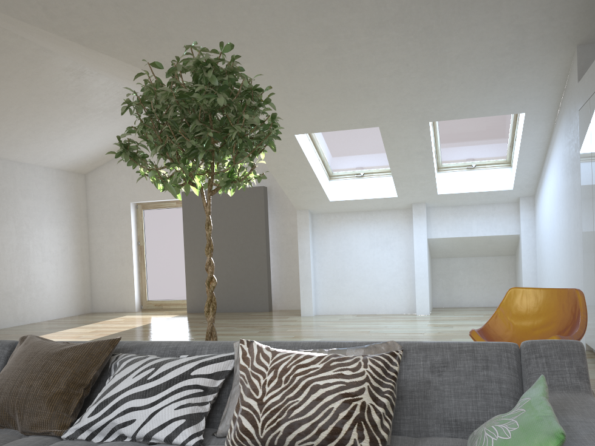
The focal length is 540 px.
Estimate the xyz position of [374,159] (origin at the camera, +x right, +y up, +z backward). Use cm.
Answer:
(112, 92, -787)

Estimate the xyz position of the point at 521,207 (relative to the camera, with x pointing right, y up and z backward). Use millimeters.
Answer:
(3270, 226, -7741)

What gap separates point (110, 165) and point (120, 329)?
13.4 feet

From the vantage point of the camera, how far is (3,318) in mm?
8955

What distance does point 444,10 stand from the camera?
4.78 metres

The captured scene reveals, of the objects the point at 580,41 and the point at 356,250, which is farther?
the point at 356,250

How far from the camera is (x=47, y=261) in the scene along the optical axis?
392 inches

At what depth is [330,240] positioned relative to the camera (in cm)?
874

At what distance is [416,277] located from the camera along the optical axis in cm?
814

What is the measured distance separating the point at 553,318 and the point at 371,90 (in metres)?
3.24

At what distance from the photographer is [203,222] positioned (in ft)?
32.8

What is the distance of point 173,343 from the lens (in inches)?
86.6

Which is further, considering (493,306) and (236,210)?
(236,210)

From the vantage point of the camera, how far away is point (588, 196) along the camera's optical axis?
4.63m

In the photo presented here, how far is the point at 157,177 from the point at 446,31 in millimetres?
3518

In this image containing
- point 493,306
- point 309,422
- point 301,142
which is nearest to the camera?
point 309,422

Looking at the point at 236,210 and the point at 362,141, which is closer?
the point at 362,141

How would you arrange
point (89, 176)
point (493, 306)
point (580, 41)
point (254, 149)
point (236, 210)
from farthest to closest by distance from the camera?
1. point (89, 176)
2. point (236, 210)
3. point (493, 306)
4. point (580, 41)
5. point (254, 149)

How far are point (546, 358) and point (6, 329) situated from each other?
902 cm

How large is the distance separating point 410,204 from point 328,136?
1.78 m

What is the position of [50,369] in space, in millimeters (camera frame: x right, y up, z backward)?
(-930, -556, -2056)

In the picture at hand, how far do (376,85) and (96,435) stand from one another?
4.74 metres

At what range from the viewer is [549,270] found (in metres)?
6.61
